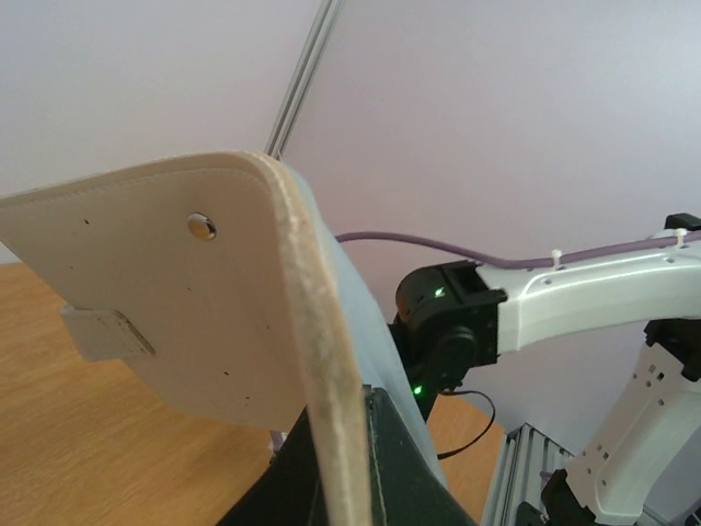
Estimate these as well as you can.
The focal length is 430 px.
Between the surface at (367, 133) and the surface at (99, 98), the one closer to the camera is the surface at (99, 98).
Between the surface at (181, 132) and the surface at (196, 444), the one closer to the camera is the surface at (196, 444).
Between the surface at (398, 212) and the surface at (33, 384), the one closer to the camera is the surface at (33, 384).
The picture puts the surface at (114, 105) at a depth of 59.6 centimetres.
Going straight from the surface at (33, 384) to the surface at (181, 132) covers 44.0 centimetres.
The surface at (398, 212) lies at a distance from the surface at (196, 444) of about 54.5 centimetres.
